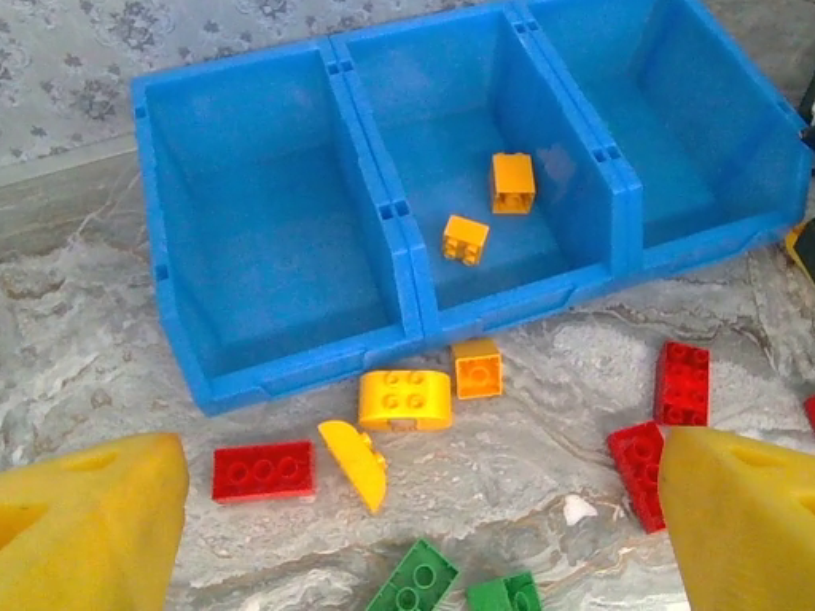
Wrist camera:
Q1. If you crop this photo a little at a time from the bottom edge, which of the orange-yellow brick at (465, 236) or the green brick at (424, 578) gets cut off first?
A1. the green brick

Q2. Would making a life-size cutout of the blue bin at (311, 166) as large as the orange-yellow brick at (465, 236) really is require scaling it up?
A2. no

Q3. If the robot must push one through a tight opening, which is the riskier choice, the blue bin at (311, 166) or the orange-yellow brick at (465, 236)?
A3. the blue bin

